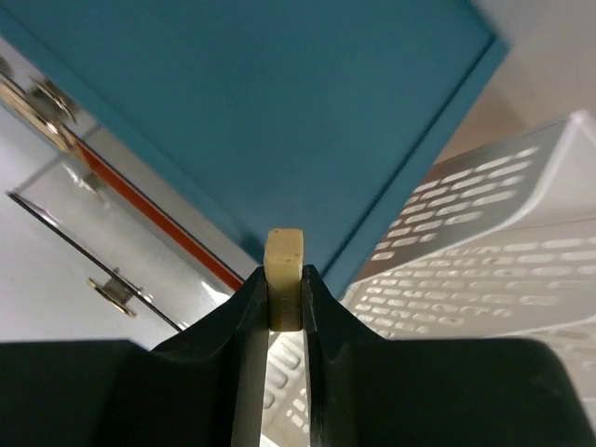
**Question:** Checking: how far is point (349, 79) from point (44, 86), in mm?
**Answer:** That's roughly 148 millimetres.

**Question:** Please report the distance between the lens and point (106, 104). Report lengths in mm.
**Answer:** Close to 149 millimetres.

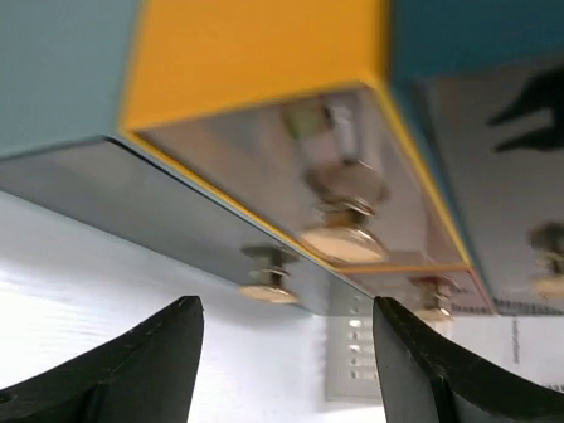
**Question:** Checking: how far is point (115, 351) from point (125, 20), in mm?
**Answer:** That's roughly 95 millimetres.

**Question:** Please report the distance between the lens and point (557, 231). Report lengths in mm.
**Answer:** Close to 183 millimetres.

